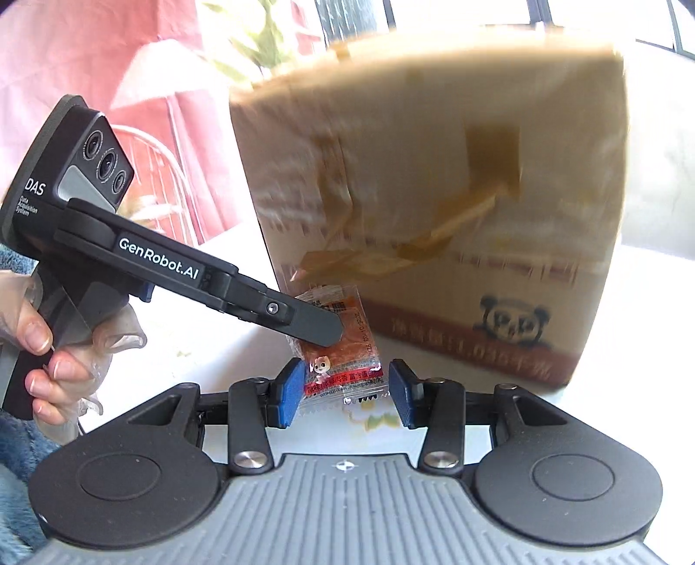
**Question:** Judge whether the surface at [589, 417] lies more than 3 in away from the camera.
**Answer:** Yes.

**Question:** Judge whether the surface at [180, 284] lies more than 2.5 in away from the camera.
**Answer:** Yes.

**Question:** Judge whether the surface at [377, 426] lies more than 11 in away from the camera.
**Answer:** No.

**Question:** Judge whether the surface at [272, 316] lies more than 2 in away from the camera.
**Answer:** Yes.

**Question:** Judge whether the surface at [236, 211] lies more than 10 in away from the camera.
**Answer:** Yes.

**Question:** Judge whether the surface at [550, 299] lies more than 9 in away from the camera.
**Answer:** No.

